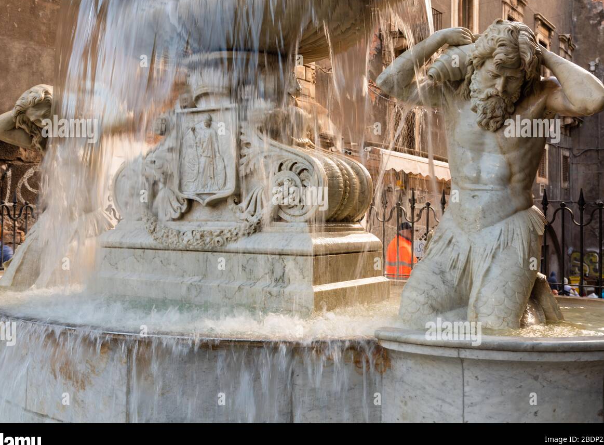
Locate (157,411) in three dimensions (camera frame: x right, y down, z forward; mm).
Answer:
(-721, 946, 3208)

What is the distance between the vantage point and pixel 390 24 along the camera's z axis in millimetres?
5166

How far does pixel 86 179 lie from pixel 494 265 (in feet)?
11.5

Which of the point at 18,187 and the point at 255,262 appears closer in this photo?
the point at 255,262

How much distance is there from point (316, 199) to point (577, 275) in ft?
44.7

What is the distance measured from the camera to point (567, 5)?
28.1 meters

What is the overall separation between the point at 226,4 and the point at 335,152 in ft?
4.56

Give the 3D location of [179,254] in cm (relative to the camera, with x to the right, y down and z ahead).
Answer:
(-85, 22, 445)

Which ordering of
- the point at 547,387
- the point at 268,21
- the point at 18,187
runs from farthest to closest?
1. the point at 18,187
2. the point at 268,21
3. the point at 547,387

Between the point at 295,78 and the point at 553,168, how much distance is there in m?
24.4

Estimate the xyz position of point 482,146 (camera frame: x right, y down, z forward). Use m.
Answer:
(1.01, -0.42, 3.61)

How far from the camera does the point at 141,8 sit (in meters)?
4.40

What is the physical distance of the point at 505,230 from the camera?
11.5 ft

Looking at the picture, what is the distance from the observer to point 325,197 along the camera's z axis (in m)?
4.15

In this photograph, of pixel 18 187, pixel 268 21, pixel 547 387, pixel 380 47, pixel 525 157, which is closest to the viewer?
pixel 547 387

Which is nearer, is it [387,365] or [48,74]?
[387,365]

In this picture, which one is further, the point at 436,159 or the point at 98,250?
the point at 436,159

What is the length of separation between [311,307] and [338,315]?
0.23 meters

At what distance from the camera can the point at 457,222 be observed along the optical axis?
3.68m

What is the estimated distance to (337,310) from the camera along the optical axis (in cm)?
407

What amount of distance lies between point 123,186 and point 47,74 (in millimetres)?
6632

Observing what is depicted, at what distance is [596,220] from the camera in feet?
80.2

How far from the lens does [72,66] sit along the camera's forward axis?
4976 millimetres
